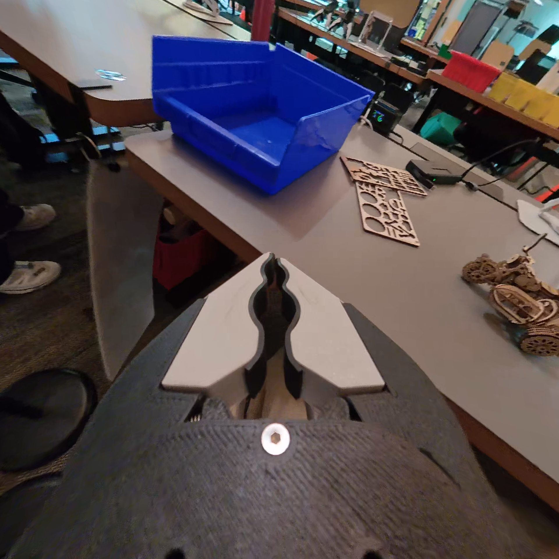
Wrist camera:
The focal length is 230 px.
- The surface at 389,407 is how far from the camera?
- The distance between the lens and the surface at 389,407 is 6.0 centimeters.
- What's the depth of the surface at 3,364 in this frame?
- The camera sees the surface at 3,364 at a depth of 69.0 centimeters.
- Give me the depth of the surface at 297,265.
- The estimated depth of the surface at 297,265 from the camera is 26.2 centimeters.
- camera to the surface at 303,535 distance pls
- In this image, the depth of the surface at 303,535 is roughly 3.8 centimeters.
